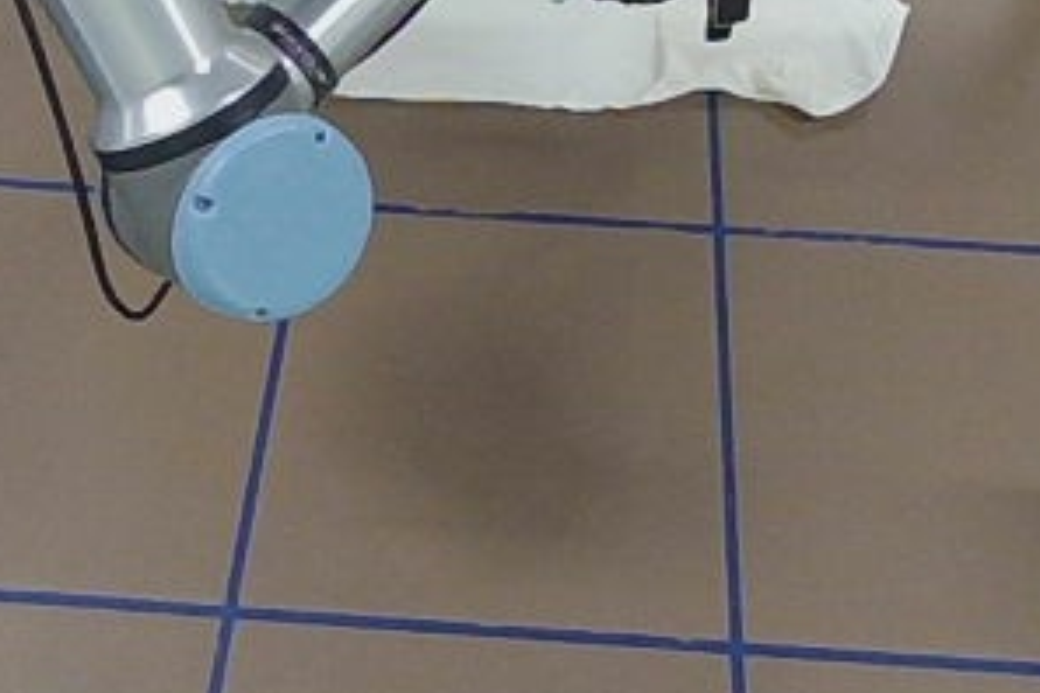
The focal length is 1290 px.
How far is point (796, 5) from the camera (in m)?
1.398
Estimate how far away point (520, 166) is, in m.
1.276
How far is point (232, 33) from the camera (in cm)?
70.0
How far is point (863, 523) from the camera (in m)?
1.063
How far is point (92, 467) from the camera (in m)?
1.089
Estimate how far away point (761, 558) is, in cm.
104.3
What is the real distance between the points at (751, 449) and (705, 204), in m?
0.264
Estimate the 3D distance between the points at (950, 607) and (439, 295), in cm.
50.2
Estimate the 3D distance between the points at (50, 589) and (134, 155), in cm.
50.1
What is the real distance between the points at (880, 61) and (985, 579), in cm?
55.8
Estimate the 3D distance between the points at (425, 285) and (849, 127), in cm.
46.7
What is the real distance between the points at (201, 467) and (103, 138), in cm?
46.4
